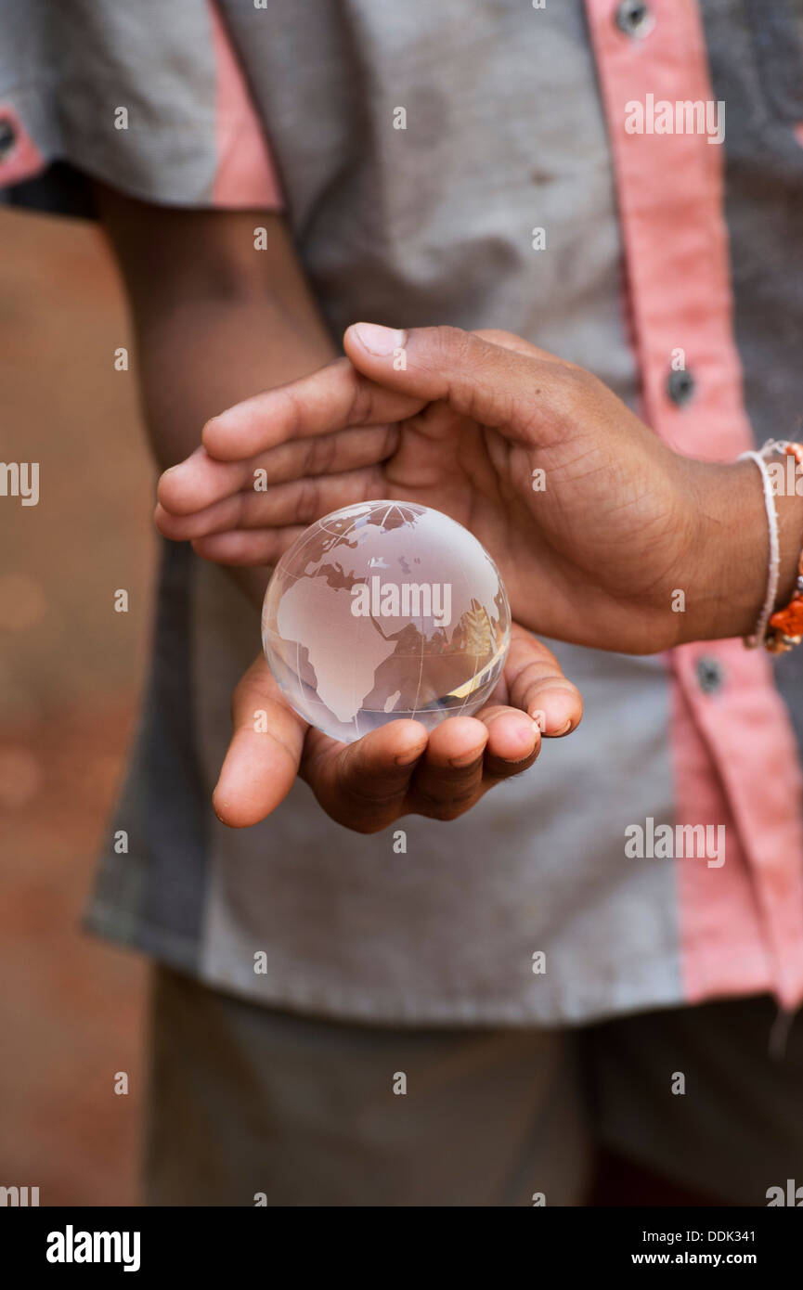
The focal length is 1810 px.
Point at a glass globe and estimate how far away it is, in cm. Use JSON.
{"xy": [383, 618], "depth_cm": 42.3}
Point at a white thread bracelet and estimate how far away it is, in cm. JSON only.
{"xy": [773, 546], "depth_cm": 46.2}
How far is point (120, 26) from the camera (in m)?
0.492
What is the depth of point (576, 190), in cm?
51.3
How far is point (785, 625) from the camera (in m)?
0.470
